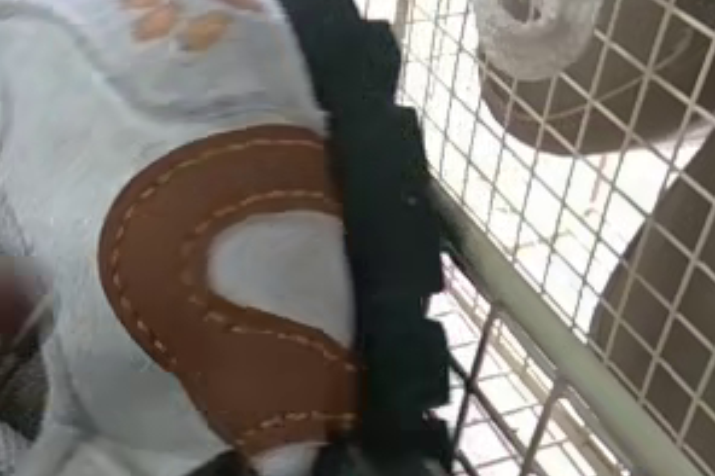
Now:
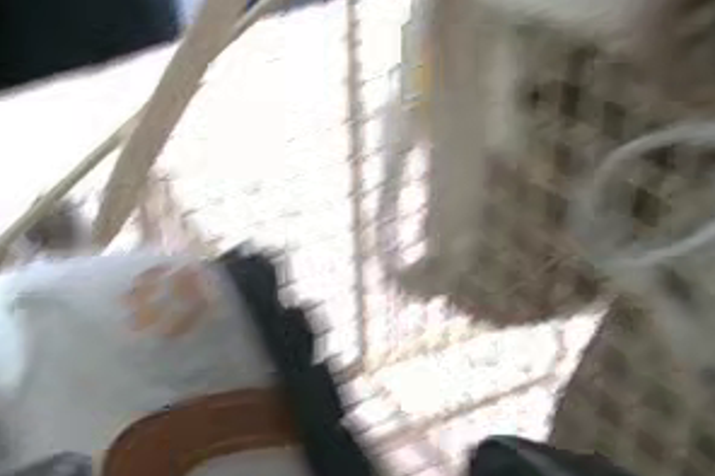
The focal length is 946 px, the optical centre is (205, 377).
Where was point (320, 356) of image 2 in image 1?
moved
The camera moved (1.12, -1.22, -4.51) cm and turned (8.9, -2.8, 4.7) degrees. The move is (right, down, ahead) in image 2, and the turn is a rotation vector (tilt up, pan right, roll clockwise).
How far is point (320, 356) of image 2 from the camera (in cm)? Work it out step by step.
Match in image 1: it moved, so can't triangulate
Estimated depth ≈ 14.9 cm
